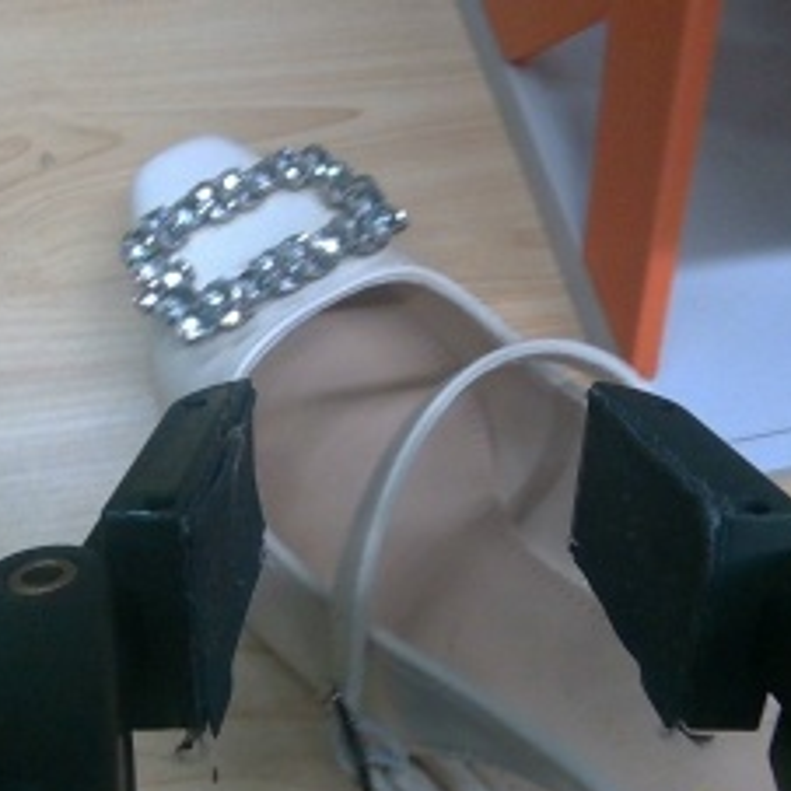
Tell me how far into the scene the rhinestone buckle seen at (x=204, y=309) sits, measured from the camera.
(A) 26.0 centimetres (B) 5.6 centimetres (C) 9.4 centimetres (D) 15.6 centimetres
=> D
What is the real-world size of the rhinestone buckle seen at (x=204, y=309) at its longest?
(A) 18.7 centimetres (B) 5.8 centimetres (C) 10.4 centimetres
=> B
